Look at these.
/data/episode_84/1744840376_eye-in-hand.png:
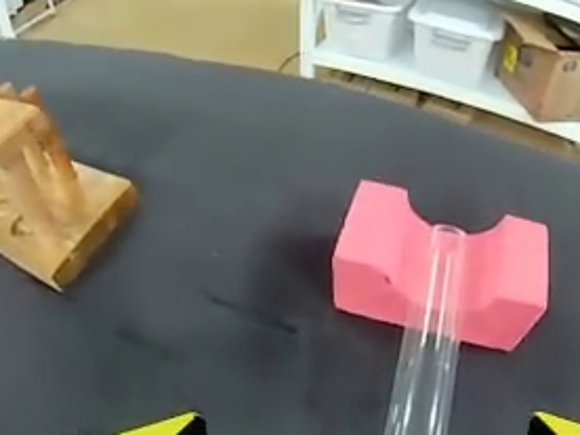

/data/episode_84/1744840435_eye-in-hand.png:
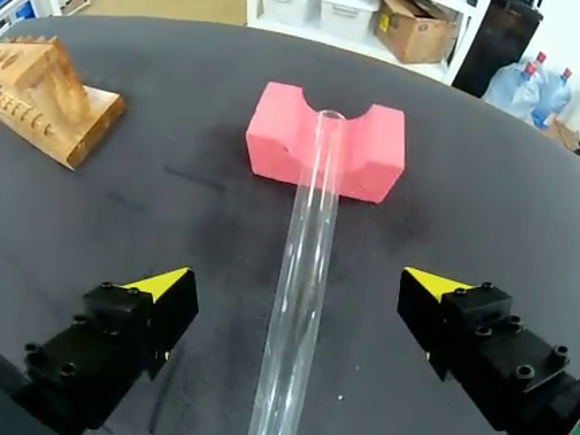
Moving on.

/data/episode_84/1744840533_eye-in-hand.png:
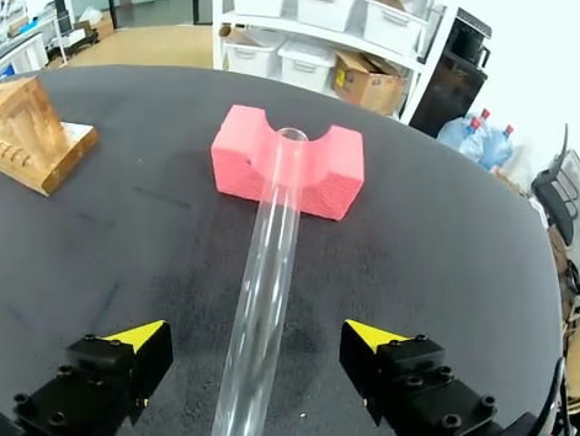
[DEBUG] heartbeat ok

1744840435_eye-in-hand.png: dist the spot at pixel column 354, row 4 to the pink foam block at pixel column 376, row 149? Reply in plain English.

Straight line: 52.0 inches.

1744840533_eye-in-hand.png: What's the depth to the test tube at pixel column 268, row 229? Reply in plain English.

Roughly 5.3 inches.

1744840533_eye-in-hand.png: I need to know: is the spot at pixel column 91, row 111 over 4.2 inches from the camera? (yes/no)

Yes

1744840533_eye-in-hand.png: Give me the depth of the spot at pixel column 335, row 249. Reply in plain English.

The camera is 6.0 inches from the spot at pixel column 335, row 249.

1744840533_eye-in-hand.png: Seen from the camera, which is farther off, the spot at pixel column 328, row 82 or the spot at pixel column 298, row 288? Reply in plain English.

The farther one is the spot at pixel column 328, row 82.

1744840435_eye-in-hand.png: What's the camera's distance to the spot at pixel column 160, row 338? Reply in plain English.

Its depth is about 3.0 inches.

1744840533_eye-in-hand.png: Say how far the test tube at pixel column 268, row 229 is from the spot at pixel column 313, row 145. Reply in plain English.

I'd say 2.4 inches.

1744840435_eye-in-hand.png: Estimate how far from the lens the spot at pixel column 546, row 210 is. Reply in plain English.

6.8 inches.

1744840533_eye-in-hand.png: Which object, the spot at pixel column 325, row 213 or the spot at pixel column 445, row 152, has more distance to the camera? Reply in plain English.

The spot at pixel column 445, row 152 is further away.

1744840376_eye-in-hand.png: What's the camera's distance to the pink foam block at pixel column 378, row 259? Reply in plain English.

6.2 inches, roughly.

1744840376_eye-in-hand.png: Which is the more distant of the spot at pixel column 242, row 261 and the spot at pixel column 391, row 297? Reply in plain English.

The spot at pixel column 242, row 261.

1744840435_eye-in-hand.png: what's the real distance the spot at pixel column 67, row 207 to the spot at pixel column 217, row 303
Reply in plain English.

About 4.9 inches apart.

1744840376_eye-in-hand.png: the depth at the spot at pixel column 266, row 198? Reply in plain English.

I'd estimate 9.3 inches.

